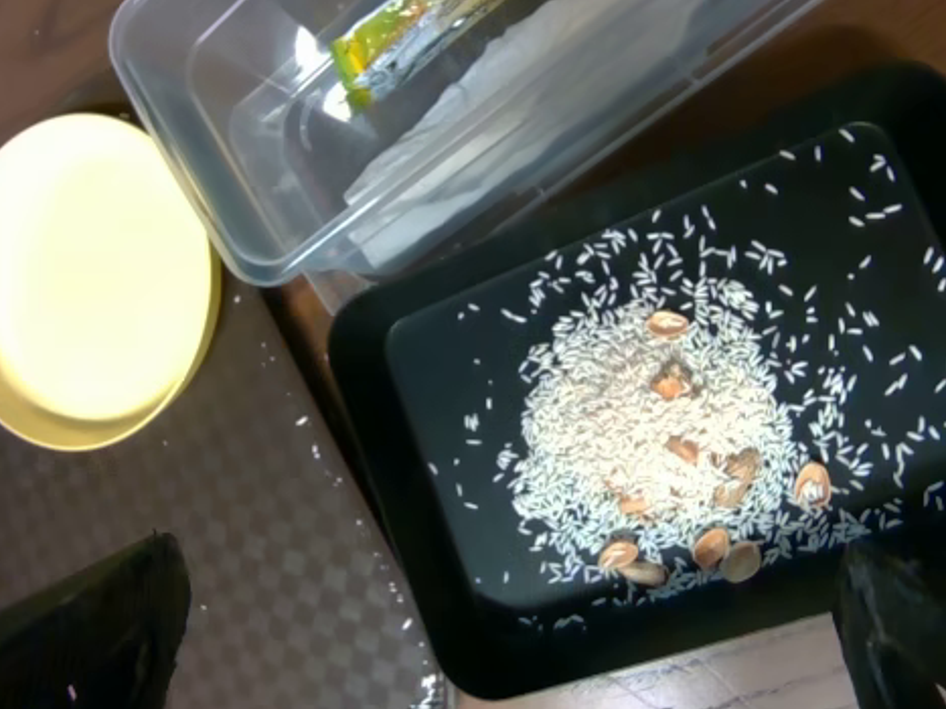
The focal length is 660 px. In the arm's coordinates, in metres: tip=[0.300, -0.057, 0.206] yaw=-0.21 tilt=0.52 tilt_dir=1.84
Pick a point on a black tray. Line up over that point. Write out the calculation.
Black tray: pixel (402, 355)
Spot straight below the gripper: (623, 444)
Error right in the image: about -0.109 m
Error up in the image: about 0.041 m
Image right, in the arm's axes = (cos(yaw), sin(yaw)) = (cos(-0.21), sin(-0.21)) = (0.978, -0.208)
Image up, in the arm's axes = (-sin(yaw), cos(yaw)) = (0.208, 0.978)
Move = error right * image right + error up * image up = -0.109 * (0.978, -0.208) + 0.041 * (0.208, 0.978) = (-0.098, 0.063) m
New position = tip + move = (0.300, -0.057) + (-0.098, 0.063) = (0.202, 0.006) m
Length of the move = sqrt((-0.098)^2 + 0.063^2) = 0.117 m
Already lined up (within 0.02 m)? 0.117 >= 0.02, so no
